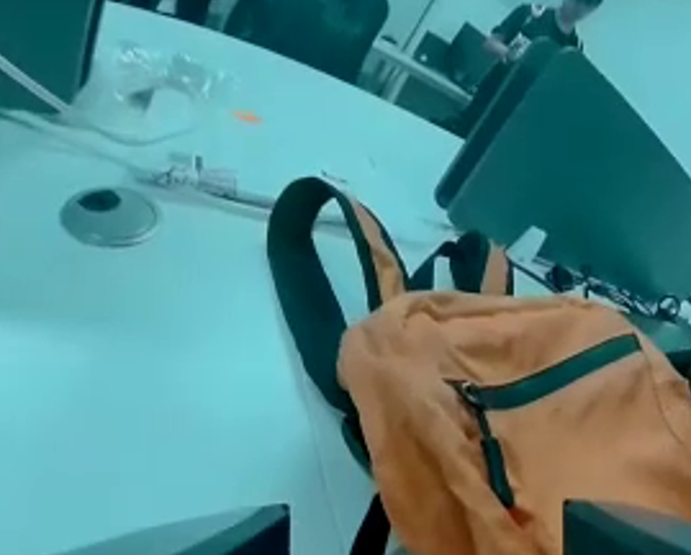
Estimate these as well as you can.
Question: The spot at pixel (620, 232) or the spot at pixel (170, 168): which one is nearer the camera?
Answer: spot at pixel (170, 168)

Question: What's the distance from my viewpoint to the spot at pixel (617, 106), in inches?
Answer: 14.4

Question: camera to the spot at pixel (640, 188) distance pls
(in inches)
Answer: 18.1

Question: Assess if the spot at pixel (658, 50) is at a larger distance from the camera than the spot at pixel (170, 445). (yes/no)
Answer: Yes

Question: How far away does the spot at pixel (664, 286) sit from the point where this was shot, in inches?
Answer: 25.6

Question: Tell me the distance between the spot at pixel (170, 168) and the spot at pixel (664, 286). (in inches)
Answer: 34.8

